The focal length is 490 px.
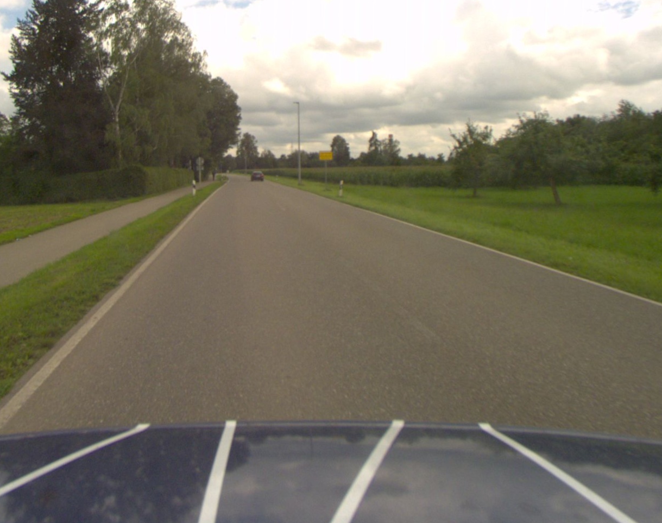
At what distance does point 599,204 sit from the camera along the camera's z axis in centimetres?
3300

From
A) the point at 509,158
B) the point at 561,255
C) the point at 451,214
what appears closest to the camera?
the point at 561,255

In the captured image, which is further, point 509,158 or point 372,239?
point 509,158

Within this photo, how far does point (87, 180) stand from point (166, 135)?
27.4 feet

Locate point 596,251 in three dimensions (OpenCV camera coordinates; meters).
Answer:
(5.41, -0.33, 11.97)

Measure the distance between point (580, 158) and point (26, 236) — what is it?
2524 cm

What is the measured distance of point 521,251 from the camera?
10.9 m

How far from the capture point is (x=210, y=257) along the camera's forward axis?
30.0ft

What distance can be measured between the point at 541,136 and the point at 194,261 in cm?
2402

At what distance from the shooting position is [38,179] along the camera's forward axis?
3545 cm

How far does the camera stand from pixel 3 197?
35.6m

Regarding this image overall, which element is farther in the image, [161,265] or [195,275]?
[161,265]

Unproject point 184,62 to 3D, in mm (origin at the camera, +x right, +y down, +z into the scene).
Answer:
(-16592, -22186, 51146)

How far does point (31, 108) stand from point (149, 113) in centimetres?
1064

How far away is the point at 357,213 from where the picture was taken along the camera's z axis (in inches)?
733

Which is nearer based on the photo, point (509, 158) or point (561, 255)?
point (561, 255)

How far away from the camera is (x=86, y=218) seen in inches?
817

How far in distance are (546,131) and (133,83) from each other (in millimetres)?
32437

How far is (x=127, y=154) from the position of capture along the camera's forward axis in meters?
45.9

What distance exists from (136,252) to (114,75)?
131 feet

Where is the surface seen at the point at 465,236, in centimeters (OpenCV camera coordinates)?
(300, -67, 1262)

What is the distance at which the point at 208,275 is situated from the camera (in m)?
7.68

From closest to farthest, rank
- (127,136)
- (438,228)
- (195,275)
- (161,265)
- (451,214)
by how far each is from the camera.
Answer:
(195,275)
(161,265)
(438,228)
(451,214)
(127,136)
